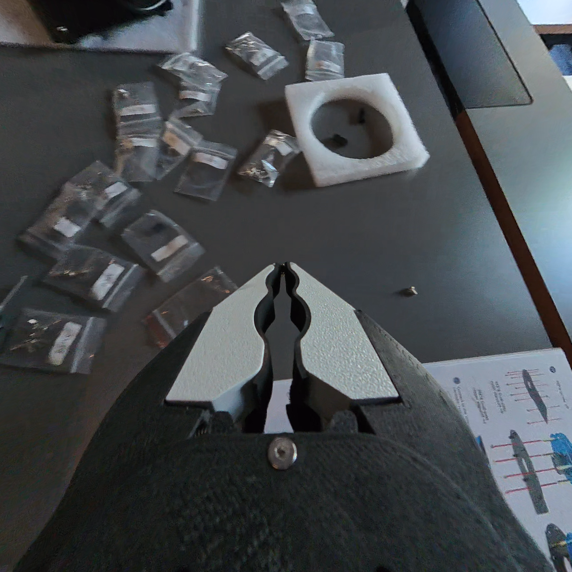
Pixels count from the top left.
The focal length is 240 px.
In the real scene, the spot at column 99, row 355 and the spot at column 262, row 117 are separated by 26.6 cm, point to point.
Of the two, the spot at column 266, row 295 and the spot at column 99, row 355, the farther is the spot at column 99, row 355.
The z-distance from the camera to the spot at column 69, row 387 is 17.3 cm.
As far as I can tell, the spot at column 246, row 311 is 9.5 cm from the camera.
The spot at column 262, row 117 sits 25.1 cm from the camera.
For the spot at column 415, row 45 versus the spot at column 148, row 58, the deeper object is the spot at column 415, row 45.
A string stretched from the spot at column 148, row 58 to the spot at column 69, row 387 would measure 33.0 cm.
